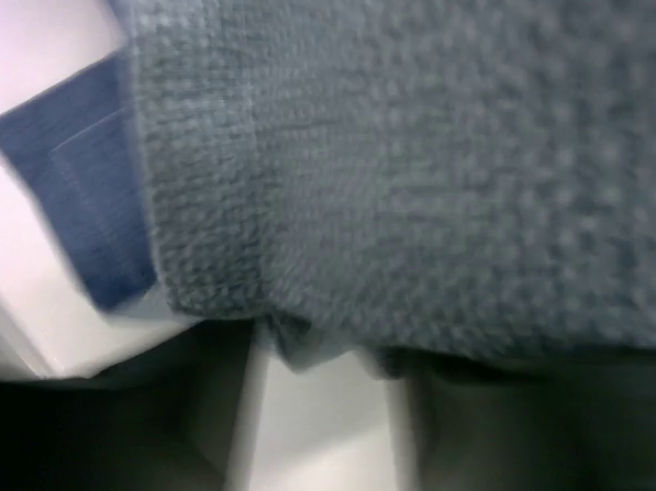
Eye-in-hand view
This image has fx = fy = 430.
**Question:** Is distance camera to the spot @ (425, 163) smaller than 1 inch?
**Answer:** no

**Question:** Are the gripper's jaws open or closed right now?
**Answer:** The gripper looks open, with a gap between its two dark fingers.

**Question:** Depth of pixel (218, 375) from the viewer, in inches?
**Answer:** roughly 4.3 inches

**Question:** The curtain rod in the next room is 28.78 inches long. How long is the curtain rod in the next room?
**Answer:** 28.78 inches

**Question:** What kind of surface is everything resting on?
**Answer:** A plain white or pale surface

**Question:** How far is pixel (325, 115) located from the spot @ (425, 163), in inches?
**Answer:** roughly 1.0 inches

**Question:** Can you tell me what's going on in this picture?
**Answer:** A close-up, blurry view shows a large piece of grey textured fabric filling much of the frame, just beyond two dark gripper fingers. To the left there is a dark blue piece of cloth with a visible line of stitching, and the background is pale.

